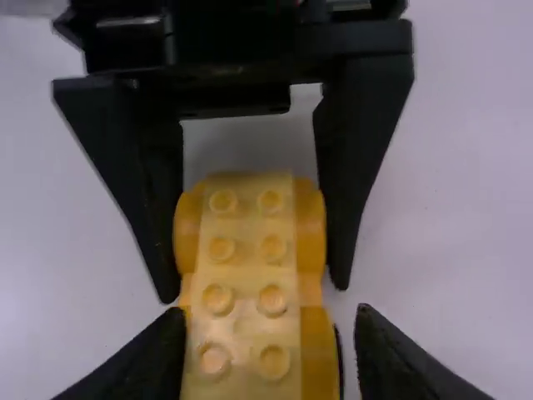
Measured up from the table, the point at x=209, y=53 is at 80 mm.
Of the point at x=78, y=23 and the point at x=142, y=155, the point at x=142, y=155 is lower.
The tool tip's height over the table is 39 mm.
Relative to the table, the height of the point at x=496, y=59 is 0 mm.
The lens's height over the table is 140 mm.
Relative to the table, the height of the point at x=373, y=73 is 76 mm.
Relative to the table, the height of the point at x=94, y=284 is 0 mm.
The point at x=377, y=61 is 78 mm above the table.
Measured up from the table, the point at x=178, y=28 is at 84 mm.
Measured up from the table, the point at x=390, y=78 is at 75 mm.
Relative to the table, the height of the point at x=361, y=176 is 54 mm.
